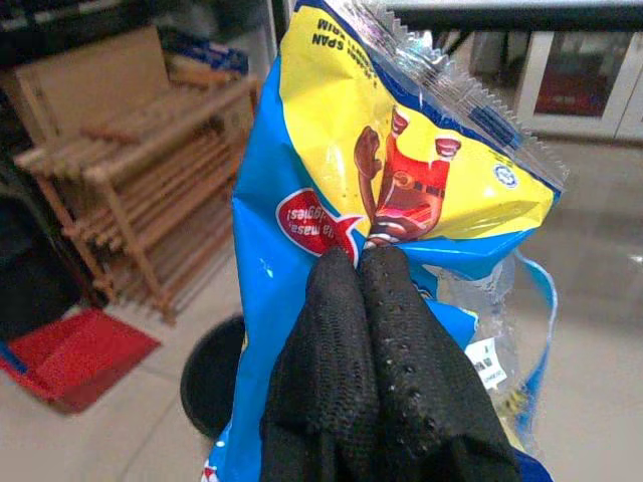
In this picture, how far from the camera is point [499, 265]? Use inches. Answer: around 5.1 in
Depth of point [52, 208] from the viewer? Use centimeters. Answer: around 90.8 cm
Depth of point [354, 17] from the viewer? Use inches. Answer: around 3.9 in
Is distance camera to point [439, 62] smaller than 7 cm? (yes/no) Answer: no
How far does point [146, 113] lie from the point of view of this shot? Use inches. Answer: around 38.3 in
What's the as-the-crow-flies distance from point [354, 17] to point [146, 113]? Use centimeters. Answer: around 100.3 cm
